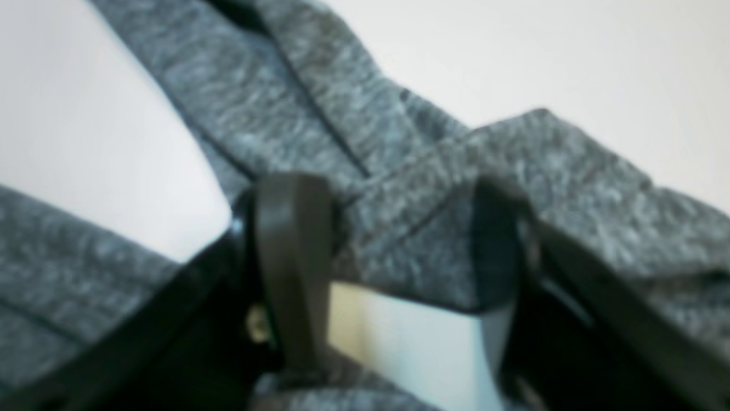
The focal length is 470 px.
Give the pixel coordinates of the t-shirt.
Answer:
[416,229]

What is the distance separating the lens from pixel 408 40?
14.9 centimetres

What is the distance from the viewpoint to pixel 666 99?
0.456ft

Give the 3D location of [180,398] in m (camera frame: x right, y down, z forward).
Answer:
(-0.027, 0.029, 0.070)

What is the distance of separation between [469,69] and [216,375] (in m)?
0.11

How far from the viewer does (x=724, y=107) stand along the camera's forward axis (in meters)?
0.14

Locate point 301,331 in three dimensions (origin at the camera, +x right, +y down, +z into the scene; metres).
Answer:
(-0.012, 0.024, 0.088)

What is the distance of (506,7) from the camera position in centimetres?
15.1

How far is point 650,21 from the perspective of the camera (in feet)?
0.48

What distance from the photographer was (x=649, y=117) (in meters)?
0.14

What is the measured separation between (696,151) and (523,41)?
0.204 ft

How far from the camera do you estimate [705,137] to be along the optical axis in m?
0.14

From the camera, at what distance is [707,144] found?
134 mm
